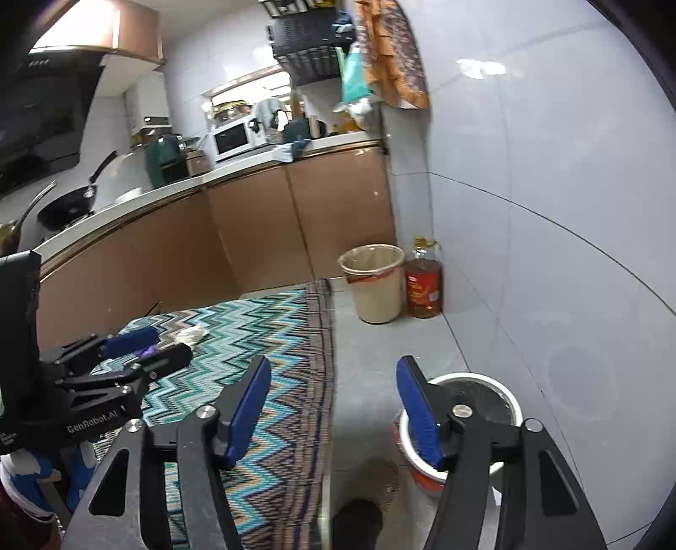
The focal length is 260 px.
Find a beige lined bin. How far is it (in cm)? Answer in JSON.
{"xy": [374, 281], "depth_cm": 99.7}
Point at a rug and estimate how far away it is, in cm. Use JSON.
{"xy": [282, 395], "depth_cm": 30.7}
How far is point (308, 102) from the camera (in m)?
1.353
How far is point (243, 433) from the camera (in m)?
0.076
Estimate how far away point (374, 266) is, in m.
1.199
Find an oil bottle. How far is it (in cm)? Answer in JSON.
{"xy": [425, 281], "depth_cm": 101.1}
